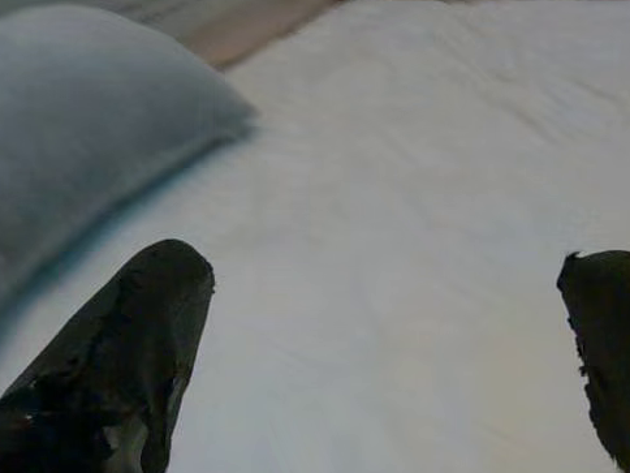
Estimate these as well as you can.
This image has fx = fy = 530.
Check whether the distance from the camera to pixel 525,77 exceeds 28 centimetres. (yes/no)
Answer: yes
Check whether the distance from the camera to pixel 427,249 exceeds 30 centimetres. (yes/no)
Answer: yes
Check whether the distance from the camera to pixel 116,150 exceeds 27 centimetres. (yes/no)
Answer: yes
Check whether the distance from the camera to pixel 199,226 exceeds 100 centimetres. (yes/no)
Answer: no
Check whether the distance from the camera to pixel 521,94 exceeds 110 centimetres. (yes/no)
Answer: no
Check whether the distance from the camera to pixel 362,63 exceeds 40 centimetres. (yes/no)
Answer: yes
